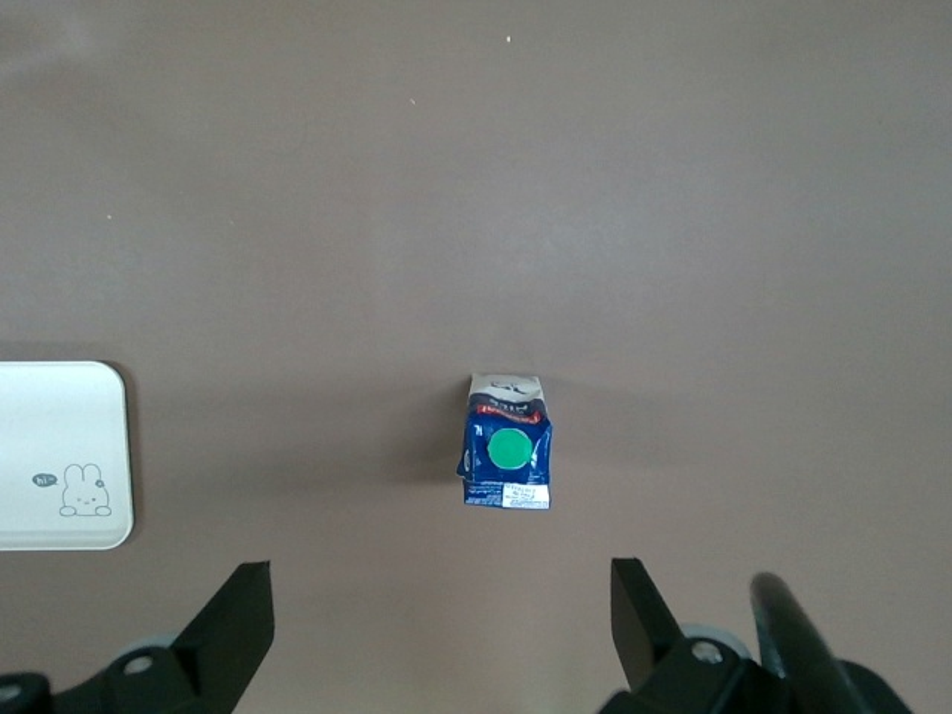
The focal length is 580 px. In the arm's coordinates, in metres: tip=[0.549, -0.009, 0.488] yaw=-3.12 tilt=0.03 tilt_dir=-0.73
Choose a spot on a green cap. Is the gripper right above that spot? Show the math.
Green cap: pixel (510, 446)
Going straight down, the gripper lands at: (474, 369)
Error right in the picture ≈ 0.032 m
Error up in the picture ≈ -0.037 m
Picture right, in the arm's axes = (cos(yaw), sin(yaw)) = (cos(-3.12), sin(-3.12)) = (-1.000, -0.022)
Picture up, in the arm's axes = (-sin(yaw), cos(yaw)) = (0.022, -1.000)
Move = error right × picture right + error up × picture up = 0.032 × (-1.000, -0.022) + (-0.037) × (0.022, -1.000) = (-0.033, 0.036) m
Target = tip + move = (0.549, -0.009) + (-0.033, 0.036) = (0.516, 0.027) m
Distance to move = √((-0.033)² + 0.036²) = 0.049 m
Lined up (within 0.02 m)? 0.049 ≥ 0.02, so no
